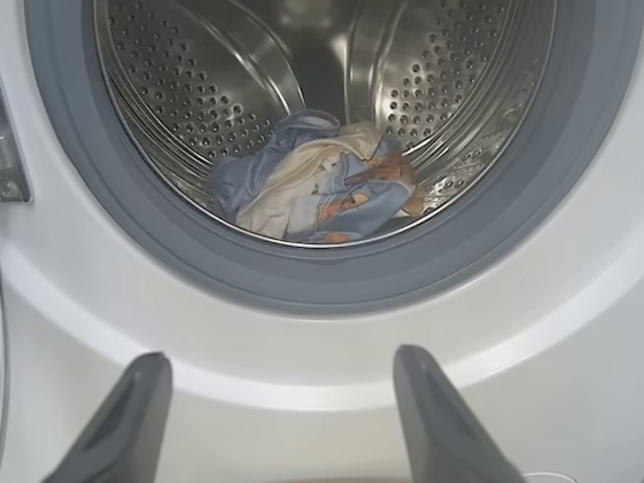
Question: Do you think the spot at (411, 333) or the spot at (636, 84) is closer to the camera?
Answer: the spot at (636, 84)

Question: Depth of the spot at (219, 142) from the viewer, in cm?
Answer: 62.9 centimetres

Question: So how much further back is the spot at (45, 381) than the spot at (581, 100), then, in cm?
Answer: 5.9 centimetres

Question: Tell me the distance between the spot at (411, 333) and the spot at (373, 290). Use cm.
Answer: 4.7 centimetres

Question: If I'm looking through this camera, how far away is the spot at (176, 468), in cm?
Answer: 43.9 centimetres

